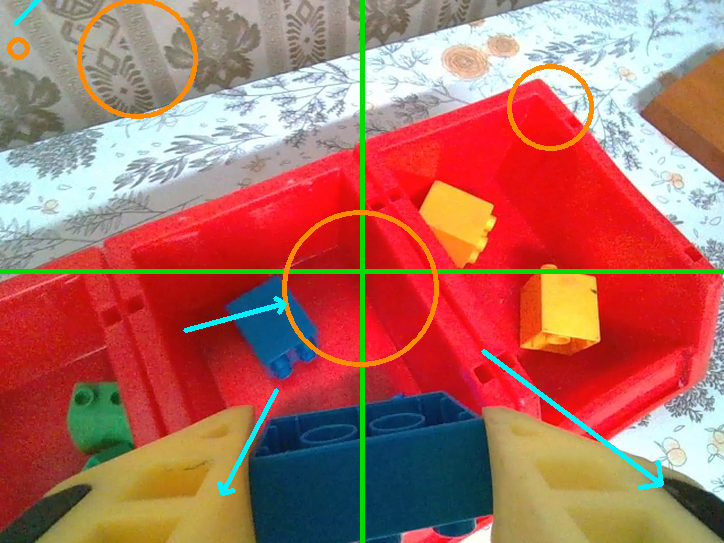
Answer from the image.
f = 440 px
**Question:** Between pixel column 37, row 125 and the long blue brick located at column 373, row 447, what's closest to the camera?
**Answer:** the long blue brick located at column 373, row 447

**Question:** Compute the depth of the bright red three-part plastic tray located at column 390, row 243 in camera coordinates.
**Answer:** 0.197 m

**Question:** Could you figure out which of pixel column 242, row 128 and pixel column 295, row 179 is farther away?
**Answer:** pixel column 242, row 128

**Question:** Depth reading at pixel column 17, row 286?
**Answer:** 0.176 m

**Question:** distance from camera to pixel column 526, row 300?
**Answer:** 0.260 m

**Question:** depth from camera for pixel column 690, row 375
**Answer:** 0.223 m

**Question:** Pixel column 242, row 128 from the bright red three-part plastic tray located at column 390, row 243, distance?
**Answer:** 0.180 m

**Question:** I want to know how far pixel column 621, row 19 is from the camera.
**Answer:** 0.396 m

